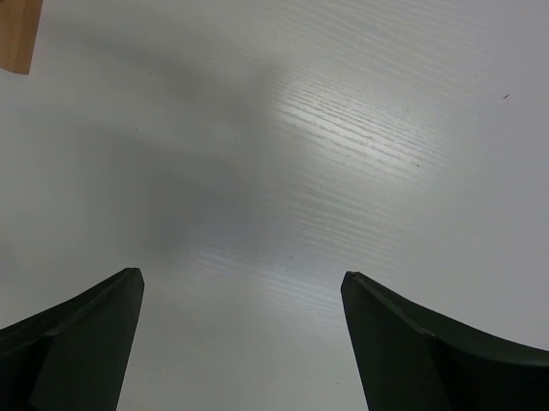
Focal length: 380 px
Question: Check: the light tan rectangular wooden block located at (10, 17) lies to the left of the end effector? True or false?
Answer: true

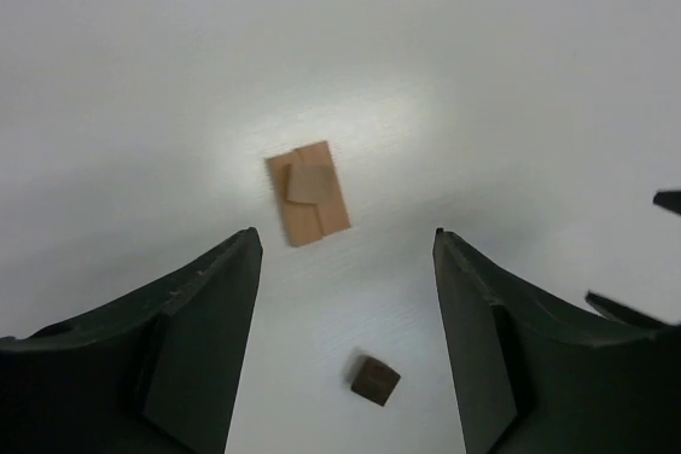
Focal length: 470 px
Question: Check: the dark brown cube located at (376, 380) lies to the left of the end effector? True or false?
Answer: false

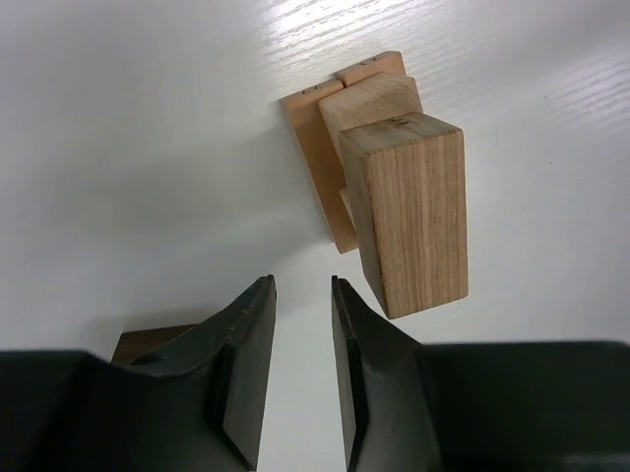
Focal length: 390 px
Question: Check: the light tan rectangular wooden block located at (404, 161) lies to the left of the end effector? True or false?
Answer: false

